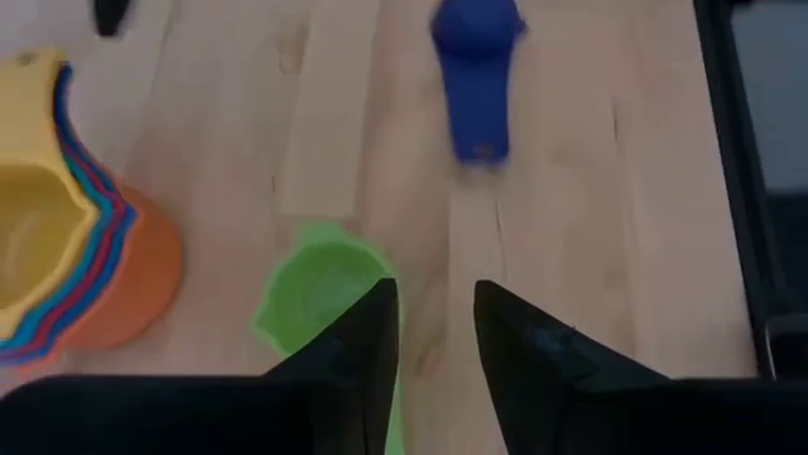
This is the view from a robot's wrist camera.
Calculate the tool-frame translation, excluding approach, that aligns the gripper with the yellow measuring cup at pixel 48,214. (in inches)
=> 6.0 inches to the left / 0.3 inches up.
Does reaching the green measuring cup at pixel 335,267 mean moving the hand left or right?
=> Left.
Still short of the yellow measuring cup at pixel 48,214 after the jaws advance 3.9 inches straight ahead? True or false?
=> False.
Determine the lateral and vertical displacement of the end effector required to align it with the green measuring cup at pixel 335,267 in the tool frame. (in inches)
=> 1.7 inches to the left / 1.0 inches down.
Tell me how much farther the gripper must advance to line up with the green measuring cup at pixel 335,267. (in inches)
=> 3.0 inches.
